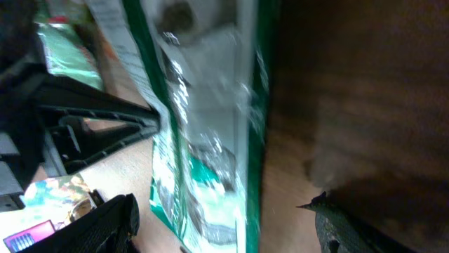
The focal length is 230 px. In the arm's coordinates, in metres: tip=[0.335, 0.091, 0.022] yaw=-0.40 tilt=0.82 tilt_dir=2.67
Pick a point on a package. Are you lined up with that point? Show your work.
Package: at (191, 44)
Going straight down, the gripper lands at: (241, 197)
Offset right in the picture: about -0.017 m
Offset up in the picture: about 0.064 m
Picture right, in the arm's axes = (cos(yaw), sin(yaw)) = (cos(-0.40), sin(-0.40)) = (0.921, -0.389)
Picture up, in the arm's axes = (-sin(yaw), cos(yaw)) = (0.389, 0.921)
Move = offset right * picture right + offset up * picture up = -0.017 * (0.921, -0.389) + 0.064 * (0.389, 0.921) = (0.009, 0.066) m
New position = tip + move = (0.335, 0.091) + (0.009, 0.066) = (0.344, 0.157) m
Distance to move = sqrt(0.009^2 + 0.066^2) = 0.067 m
Lined up (within 0.02 m)? 0.067 >= 0.02, so no
